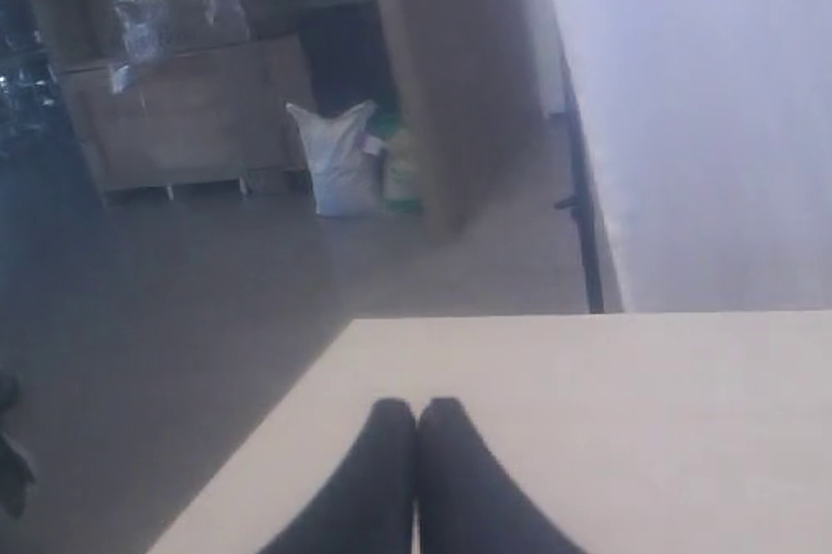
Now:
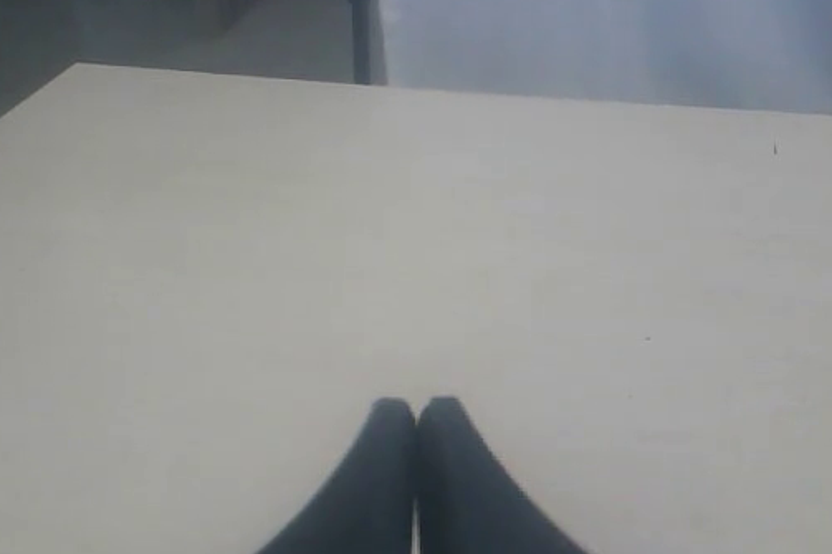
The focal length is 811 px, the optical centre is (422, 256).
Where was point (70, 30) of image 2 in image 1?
[323, 256]
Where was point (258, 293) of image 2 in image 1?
hidden
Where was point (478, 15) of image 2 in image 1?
[705, 219]
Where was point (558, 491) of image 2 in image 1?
out of view
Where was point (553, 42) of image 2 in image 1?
[788, 234]
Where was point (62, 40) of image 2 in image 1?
[317, 266]
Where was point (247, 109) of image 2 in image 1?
[501, 351]
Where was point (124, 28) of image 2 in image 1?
[367, 249]
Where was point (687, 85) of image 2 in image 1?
out of view
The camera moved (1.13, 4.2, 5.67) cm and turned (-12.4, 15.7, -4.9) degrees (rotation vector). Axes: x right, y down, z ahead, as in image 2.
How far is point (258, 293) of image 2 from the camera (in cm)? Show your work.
In image 1: hidden, so can't triangulate
Depth by eye ~ 44.0 cm
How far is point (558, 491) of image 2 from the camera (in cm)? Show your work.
In image 1: out of view, so can't triangulate
Depth by eye ~ 33.3 cm
